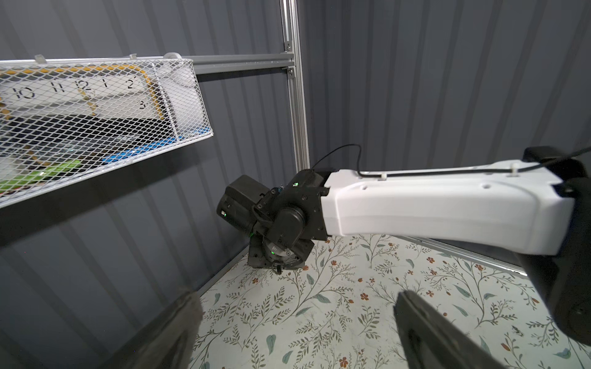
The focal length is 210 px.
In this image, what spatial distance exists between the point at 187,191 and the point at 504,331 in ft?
2.155

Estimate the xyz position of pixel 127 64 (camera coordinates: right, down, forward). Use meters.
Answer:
(-0.227, -0.152, 0.280)

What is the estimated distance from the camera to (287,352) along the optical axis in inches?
14.70

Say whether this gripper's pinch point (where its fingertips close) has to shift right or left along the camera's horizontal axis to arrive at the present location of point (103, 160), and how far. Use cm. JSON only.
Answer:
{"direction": "left", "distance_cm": 22.7}

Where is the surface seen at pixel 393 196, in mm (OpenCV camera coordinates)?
(92, 10, 194)

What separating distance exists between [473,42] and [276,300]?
64.4cm

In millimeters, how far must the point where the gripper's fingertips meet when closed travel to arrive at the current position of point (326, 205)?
129

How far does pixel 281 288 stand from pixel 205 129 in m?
0.361

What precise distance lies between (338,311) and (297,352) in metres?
0.106

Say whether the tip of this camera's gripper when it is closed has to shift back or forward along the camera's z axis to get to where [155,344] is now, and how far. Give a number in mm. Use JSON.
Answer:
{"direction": "back", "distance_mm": 29}

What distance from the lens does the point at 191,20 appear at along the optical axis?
1.317 ft

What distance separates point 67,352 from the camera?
0.344 metres

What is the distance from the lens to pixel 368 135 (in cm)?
60.8

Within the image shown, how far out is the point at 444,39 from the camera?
43.4 cm

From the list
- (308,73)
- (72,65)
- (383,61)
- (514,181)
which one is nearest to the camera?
(514,181)

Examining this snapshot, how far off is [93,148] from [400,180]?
34.1 cm

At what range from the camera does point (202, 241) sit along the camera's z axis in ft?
1.685

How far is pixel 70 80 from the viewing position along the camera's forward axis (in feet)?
0.814

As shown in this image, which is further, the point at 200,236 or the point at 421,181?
the point at 200,236

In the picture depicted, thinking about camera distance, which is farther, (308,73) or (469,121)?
(308,73)

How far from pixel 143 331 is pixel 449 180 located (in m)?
0.228

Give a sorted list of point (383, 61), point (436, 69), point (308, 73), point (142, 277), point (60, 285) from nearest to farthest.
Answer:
point (60, 285) < point (142, 277) < point (436, 69) < point (383, 61) < point (308, 73)

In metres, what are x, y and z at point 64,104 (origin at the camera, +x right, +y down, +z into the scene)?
(-0.274, -0.089, 0.245)

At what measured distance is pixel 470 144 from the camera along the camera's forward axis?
47.7 cm

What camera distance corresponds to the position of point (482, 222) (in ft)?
0.565

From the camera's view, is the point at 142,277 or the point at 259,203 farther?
the point at 142,277

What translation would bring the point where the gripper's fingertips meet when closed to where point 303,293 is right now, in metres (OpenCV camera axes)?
(0.019, 0.180, 0.372)
